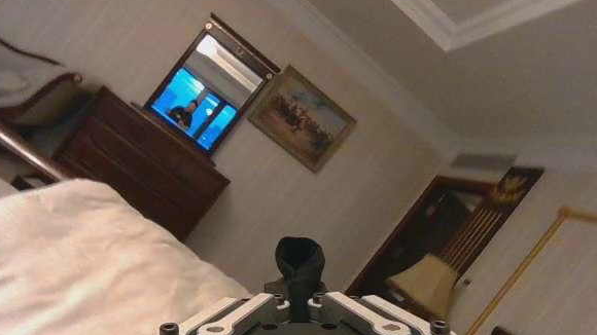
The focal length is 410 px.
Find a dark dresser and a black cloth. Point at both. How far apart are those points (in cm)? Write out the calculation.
Dark dresser: at (119, 146), depth ≈ 292.7 cm
Black cloth: at (179, 115), depth ≈ 338.7 cm
Offset in the image plane ≈ 45.4 cm
Depth offset = 338.7 - 292.7 = 46.0 cm
Total distance = sqrt(offset in the image plane^2 + depth offset^2) = sqrt(45.4^2 + 46.0^2) = 64.6 cm
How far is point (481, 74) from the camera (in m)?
2.723
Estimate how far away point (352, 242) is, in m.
3.823
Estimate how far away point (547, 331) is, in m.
1.994
